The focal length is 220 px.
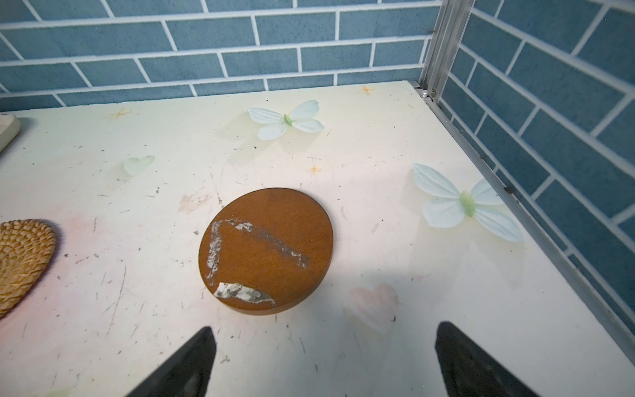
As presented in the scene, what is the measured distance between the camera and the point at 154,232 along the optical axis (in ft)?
0.674

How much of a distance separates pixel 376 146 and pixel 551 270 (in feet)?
0.643

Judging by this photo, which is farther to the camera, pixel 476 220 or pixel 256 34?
pixel 256 34

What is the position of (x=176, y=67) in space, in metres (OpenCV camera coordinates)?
(-0.237, -0.212, 0.361)

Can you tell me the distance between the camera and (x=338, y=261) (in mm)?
189

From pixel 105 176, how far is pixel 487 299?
15.26 inches

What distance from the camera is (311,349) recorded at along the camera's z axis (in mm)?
150

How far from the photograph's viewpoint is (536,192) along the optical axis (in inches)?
10.40

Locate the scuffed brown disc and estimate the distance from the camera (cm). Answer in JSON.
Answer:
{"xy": [266, 250], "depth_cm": 18.3}

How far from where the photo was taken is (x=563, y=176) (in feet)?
0.769

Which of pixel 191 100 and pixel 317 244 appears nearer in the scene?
pixel 317 244

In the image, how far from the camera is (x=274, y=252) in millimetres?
181

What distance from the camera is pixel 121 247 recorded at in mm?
196

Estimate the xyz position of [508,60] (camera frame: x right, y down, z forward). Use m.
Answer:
(0.233, -0.174, 0.282)

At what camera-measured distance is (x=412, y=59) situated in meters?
0.401

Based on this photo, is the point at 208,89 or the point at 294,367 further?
the point at 208,89

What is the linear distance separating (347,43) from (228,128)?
0.238m

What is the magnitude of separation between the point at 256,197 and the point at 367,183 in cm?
11.7
